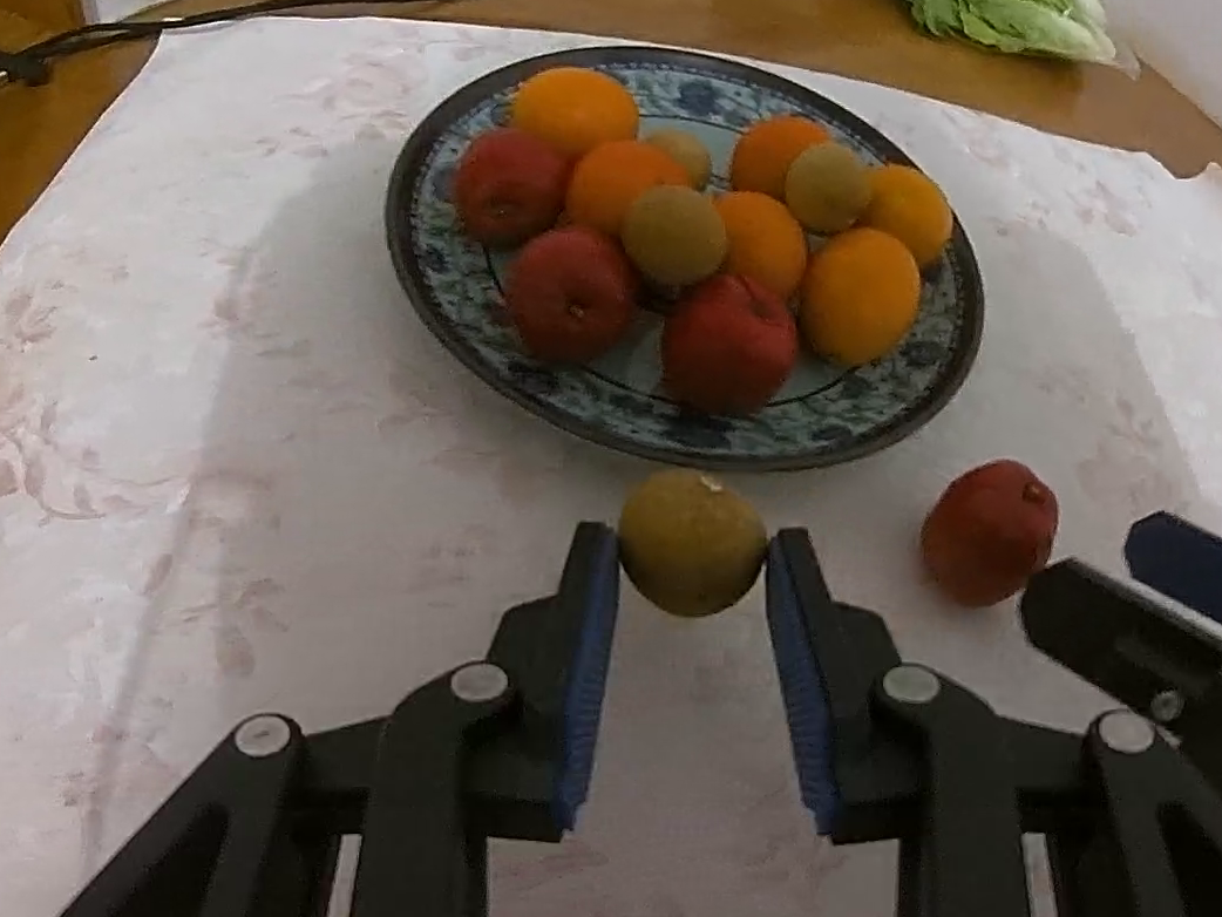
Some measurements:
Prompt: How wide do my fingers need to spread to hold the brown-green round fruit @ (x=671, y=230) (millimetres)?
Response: 23 mm

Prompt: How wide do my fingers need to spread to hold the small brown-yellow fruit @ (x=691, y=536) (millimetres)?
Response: 26 mm

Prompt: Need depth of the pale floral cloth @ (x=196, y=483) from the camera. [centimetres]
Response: 13.6 cm

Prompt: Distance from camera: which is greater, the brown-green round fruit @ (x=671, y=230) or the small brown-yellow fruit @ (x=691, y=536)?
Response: The brown-green round fruit

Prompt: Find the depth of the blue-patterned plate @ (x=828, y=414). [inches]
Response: 7.0 in

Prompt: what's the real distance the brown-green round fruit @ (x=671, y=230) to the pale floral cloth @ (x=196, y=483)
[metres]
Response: 0.125 m

